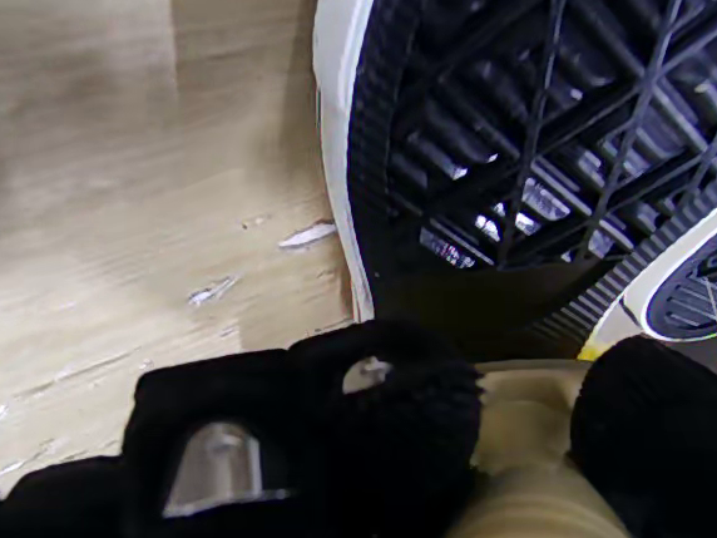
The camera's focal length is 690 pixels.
Prompt: between the surface at (x=241, y=136) and the surface at (x=563, y=480) which is further from camera
Response: surface at (x=241, y=136)

Prompt: Compute the norm of the vector from the surface at (x=478, y=93) to the surface at (x=241, y=136). (Unit: inches)
Response: 2.2

Prompt: What distance is the surface at (x=302, y=182) from the camera at, in inches?
Response: 6.9

